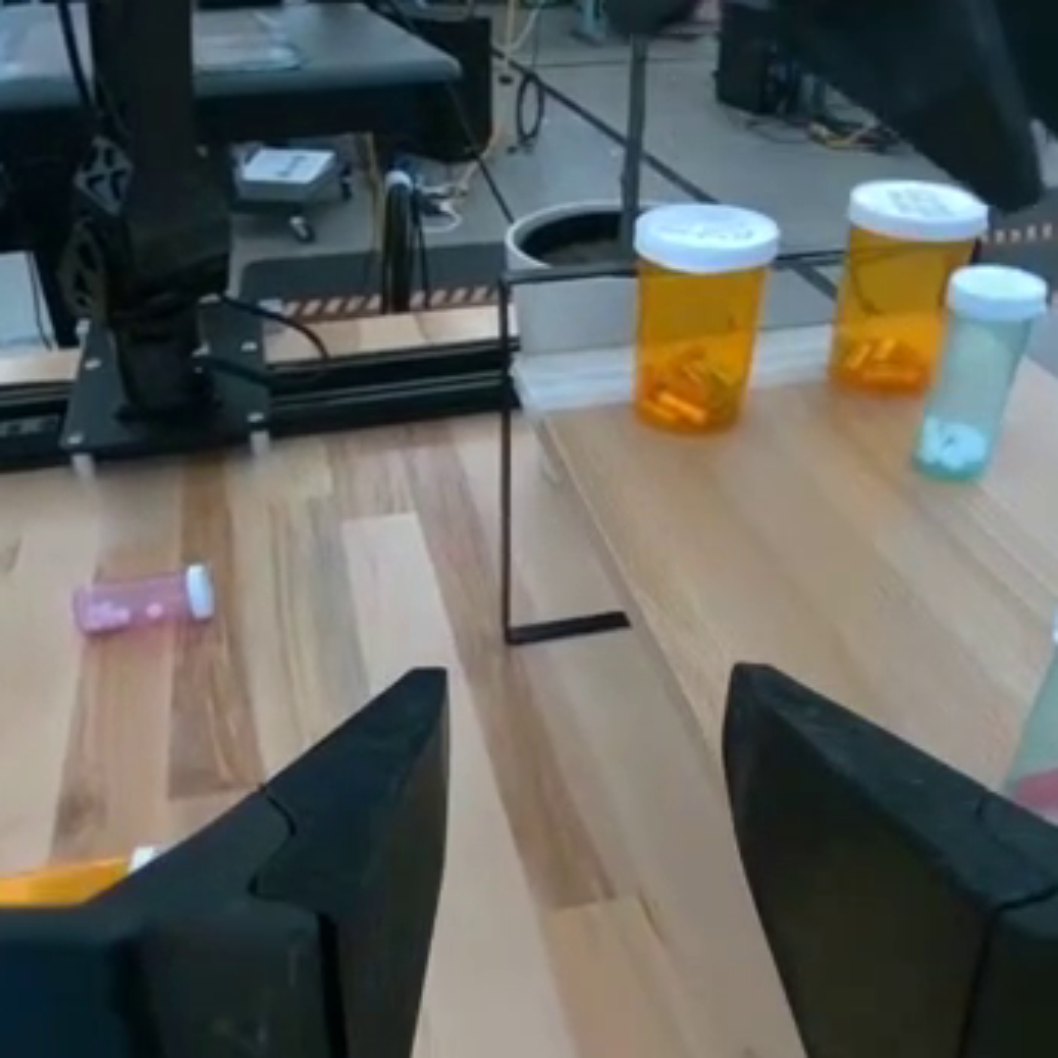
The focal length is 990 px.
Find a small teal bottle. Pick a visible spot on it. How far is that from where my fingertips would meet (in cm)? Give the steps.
Where the fingertips would meet: at (592, 704), depth ~ 10.9 cm
Small teal bottle: at (995, 295), depth ~ 29.0 cm
Forward = object depth - fingertip depth = 29.0 - 10.9 = 18.1 cm
Right of the fingertips ~ 13.7 cm
Down from the fingertips ~ -9.0 cm
Straight-line distance = sqrt(forward**2 + right**2 + down**2) = sqrt(18.1**2 + 13.7**2 + (-9.0)**2) = 24.4 cm
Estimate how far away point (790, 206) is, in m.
3.580
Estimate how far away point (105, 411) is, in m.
0.613
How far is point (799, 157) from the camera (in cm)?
410.3
